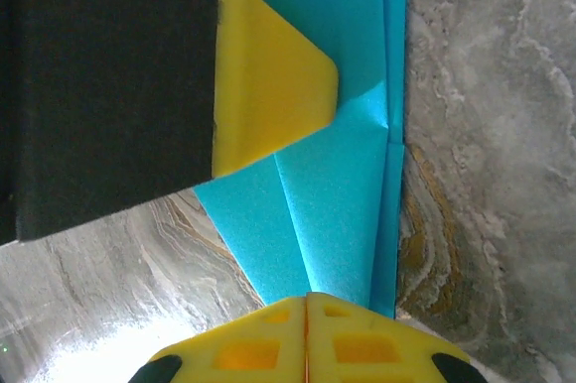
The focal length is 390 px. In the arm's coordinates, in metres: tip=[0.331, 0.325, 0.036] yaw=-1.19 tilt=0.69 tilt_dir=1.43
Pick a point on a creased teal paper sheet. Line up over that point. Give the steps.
Creased teal paper sheet: pixel (307, 218)
Where the gripper would land: (338, 291)
Error right in the image ≈ -0.010 m
Error up in the image ≈ 0.019 m
Image right, in the arm's axes = (cos(yaw), sin(yaw)) = (cos(-1.19), sin(-1.19)) = (0.372, -0.928)
Image up, in the arm's axes = (-sin(yaw), cos(yaw)) = (0.928, 0.372)
Move = error right * image right + error up * image up = -0.010 * (0.372, -0.928) + 0.019 * (0.928, 0.372) = (0.014, 0.016) m
Target = tip + move = (0.331, 0.325) + (0.014, 0.016) = (0.345, 0.341) m
Distance to move = sqrt(0.014^2 + 0.016^2) = 0.021 m
Lined up before the move (within 0.02 m)? 0.021 >= 0.02, so no
